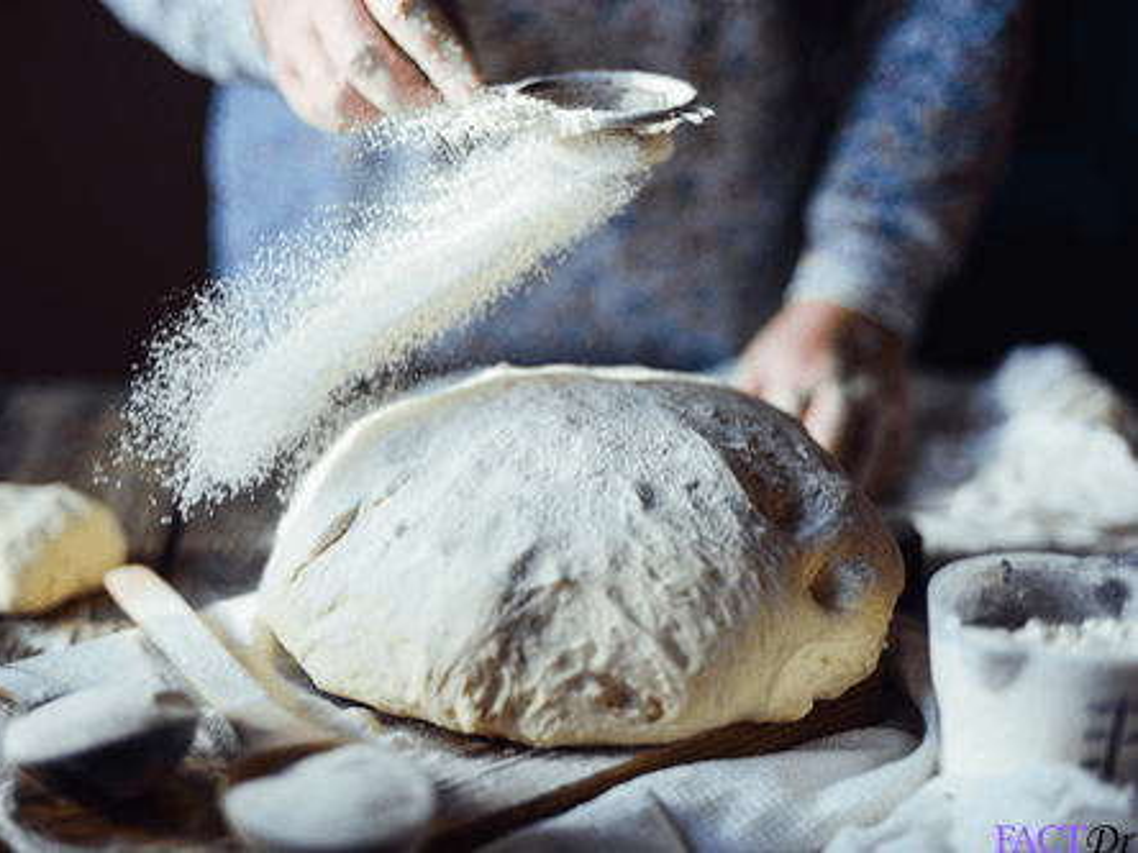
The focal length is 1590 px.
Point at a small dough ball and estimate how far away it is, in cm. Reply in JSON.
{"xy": [24, 549], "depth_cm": 76.0}
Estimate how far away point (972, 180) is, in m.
0.948
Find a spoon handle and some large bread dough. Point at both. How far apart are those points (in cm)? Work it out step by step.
Spoon handle: pixel (211, 664), depth ≈ 63.8 cm
Large bread dough: pixel (580, 562), depth ≈ 60.4 cm
Gap across the image ≈ 15.3 cm
Depth gap = 63.8 − 60.4 = 3.4 cm
Straight-line distance = √(gap across the image² + depth gap²) = √(15.3² + 3.4²) = 15.7 cm
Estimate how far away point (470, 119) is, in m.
0.672
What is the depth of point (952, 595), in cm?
58.4
